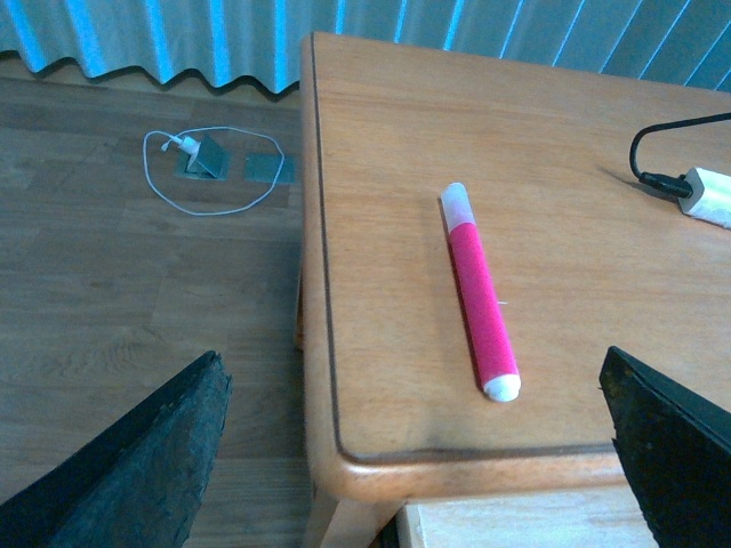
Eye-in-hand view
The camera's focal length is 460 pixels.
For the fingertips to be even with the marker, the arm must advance 10.0 cm.
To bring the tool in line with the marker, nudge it right.
